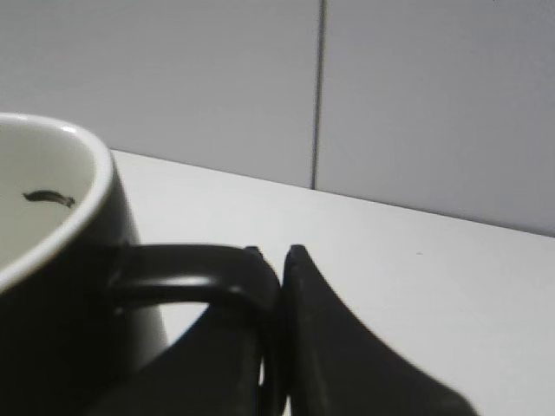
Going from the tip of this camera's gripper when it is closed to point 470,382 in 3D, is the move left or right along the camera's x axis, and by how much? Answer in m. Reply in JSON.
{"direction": "right", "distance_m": 0.102}

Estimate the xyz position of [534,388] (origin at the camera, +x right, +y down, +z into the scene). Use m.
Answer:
(0.132, 0.102, 0.222)

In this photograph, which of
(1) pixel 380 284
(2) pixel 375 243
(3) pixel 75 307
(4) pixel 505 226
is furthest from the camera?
(4) pixel 505 226

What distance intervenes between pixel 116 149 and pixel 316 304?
0.463 metres

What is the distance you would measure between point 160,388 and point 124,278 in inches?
1.02

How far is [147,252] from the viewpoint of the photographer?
8.6 centimetres

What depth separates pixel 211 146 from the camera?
440 mm

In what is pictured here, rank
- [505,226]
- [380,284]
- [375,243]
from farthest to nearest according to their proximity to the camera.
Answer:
1. [505,226]
2. [375,243]
3. [380,284]

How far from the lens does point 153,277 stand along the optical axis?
0.265 feet

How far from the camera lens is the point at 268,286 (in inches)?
3.34

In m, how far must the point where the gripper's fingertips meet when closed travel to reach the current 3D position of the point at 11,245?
0.080

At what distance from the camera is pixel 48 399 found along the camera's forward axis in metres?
0.073

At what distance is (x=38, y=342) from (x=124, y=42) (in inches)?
15.83

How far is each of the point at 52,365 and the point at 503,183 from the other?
0.364 m

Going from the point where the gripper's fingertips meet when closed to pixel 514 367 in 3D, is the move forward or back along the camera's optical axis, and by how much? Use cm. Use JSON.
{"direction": "forward", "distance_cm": 11.2}

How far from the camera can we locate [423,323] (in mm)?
262

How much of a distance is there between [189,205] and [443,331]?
0.737ft

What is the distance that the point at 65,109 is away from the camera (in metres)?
0.501

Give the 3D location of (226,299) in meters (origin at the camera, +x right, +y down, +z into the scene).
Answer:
(-0.010, 0.020, 0.080)

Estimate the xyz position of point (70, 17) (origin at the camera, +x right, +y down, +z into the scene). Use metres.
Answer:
(-0.206, -0.173, 0.425)

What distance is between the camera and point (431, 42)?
316mm

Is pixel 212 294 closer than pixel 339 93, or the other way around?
pixel 212 294

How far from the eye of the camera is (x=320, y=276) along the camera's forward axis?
0.099 metres

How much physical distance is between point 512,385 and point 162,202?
0.962 feet

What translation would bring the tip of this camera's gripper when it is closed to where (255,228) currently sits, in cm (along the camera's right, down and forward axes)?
(-1.8, 0.3, 21.7)

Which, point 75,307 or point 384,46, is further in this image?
point 384,46
